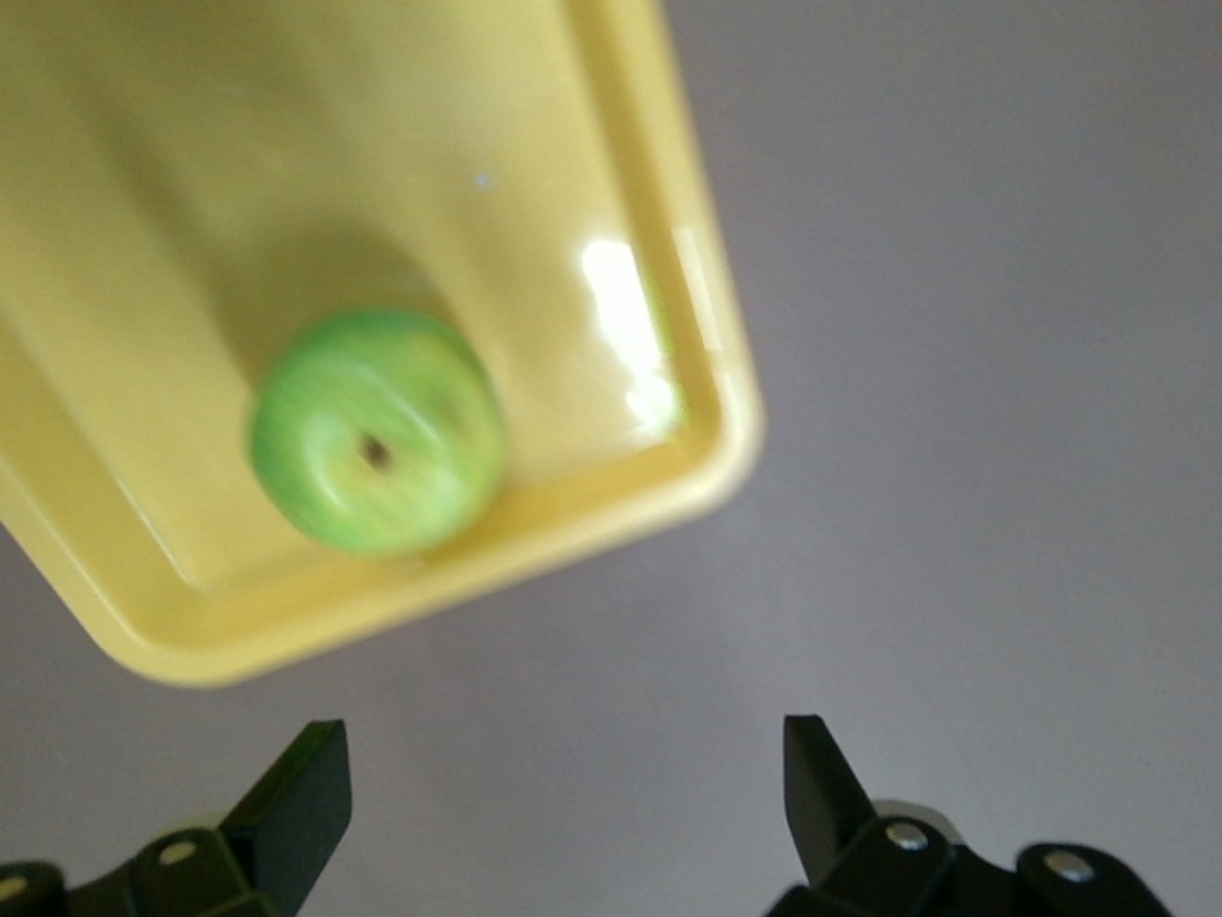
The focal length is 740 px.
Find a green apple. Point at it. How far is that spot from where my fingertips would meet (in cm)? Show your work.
Where the fingertips would meet: at (566, 730), depth ≈ 16.4 cm
Green apple: at (379, 434), depth ≈ 21.6 cm
Forward = object depth − fingertip depth = 21.6 − 16.4 = 5.2 cm
Right of the fingertips ≈ -5.8 cm
Down from the fingertips ≈ -6.8 cm
Total distance = √(forward² + right² + down²) = √(5.2² + (-5.8)² + (-6.8)²) = 10.3 cm
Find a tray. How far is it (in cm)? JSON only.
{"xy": [673, 289], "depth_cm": 26.7}
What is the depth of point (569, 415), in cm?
29.2
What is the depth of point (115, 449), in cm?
27.2
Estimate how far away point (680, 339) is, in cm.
27.8
